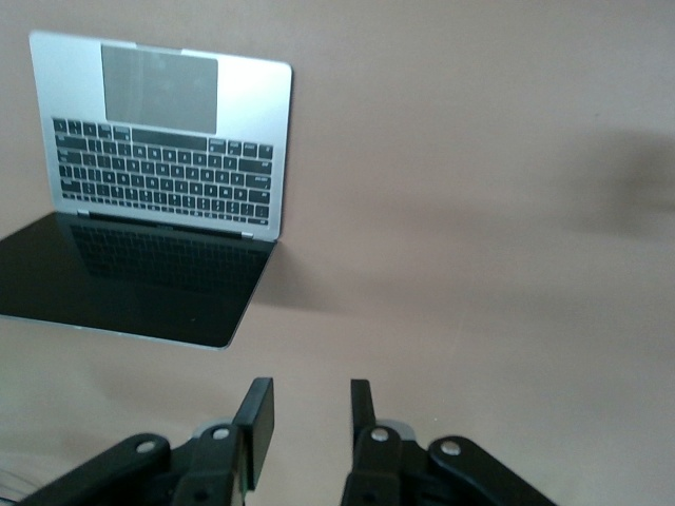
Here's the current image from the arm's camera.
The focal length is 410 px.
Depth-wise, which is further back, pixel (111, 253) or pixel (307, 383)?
Pixel (307, 383)
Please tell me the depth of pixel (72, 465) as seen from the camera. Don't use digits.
Seventy centimetres
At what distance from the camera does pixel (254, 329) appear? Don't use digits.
Fifty-nine centimetres
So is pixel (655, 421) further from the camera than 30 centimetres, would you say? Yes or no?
Yes
